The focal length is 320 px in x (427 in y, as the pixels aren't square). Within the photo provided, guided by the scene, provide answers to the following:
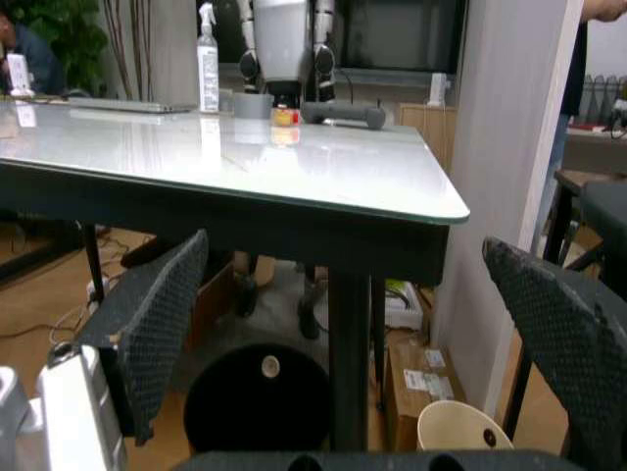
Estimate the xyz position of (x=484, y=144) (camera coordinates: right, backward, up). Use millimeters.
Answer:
(483, -871, 190)

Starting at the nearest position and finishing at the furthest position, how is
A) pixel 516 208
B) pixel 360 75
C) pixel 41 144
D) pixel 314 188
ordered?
pixel 314 188 → pixel 41 144 → pixel 516 208 → pixel 360 75

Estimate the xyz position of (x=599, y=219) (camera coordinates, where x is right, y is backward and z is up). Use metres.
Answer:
(0.328, -0.355, 0.014)

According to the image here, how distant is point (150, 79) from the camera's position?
277.3 centimetres

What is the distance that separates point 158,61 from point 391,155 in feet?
9.78

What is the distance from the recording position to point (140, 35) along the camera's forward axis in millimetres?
2645

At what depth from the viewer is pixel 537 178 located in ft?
2.07

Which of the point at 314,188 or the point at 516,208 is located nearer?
the point at 314,188

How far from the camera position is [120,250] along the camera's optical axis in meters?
2.09

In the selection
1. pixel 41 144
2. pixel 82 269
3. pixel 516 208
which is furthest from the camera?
pixel 82 269

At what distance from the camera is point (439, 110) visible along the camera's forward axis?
6.630ft

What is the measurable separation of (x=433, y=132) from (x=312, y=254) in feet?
6.72

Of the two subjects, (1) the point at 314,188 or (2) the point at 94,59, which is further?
(2) the point at 94,59

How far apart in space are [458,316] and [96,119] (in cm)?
101.7

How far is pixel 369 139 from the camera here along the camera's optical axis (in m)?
0.54

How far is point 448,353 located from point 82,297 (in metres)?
1.74

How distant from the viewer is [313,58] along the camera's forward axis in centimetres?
107.9

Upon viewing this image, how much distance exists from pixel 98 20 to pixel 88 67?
0.31 metres

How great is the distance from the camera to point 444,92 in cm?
208.3

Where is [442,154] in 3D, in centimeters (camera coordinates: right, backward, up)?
(86.3, -205.8, 39.9)

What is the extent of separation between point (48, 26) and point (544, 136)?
3140 mm

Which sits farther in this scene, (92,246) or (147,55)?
(147,55)

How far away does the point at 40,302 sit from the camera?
5.167 ft
